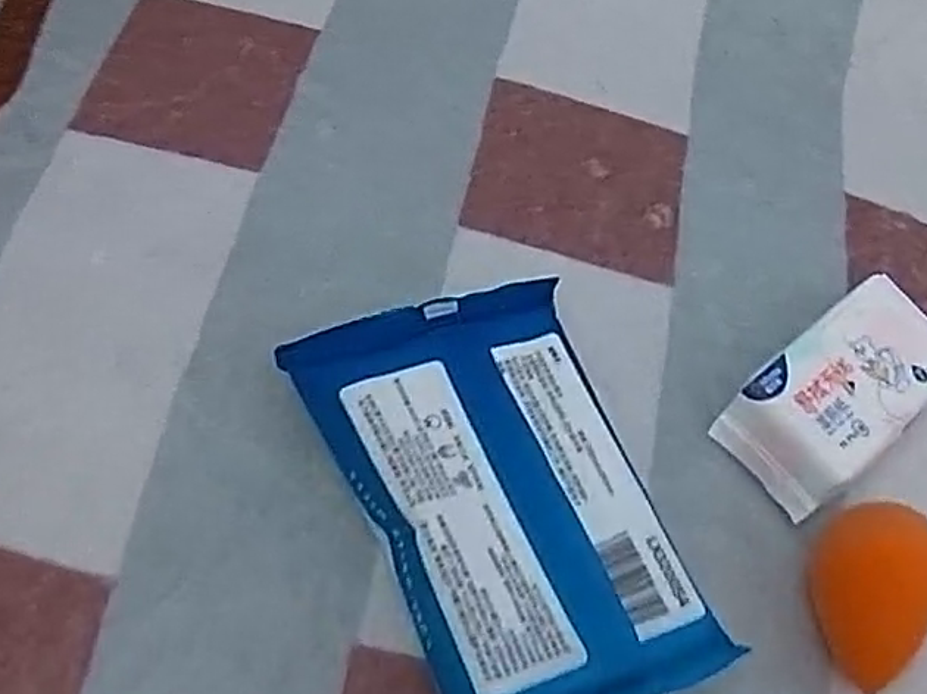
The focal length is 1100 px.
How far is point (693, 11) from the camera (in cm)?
39.3
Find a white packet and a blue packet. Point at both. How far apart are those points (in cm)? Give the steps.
White packet: at (843, 391), depth ≈ 31.9 cm
Blue packet: at (558, 610), depth ≈ 26.8 cm
Difference across the image ≈ 10.7 cm
Depth difference = 31.9 - 26.8 = 5.1 cm
Distance = √(difference across the image² + depth difference²) = √(10.7² + 5.1²) = 11.9 cm
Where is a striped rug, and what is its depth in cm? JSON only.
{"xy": [34, 491], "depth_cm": 27.3}
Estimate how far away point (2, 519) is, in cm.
26.8
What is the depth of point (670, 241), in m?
0.35
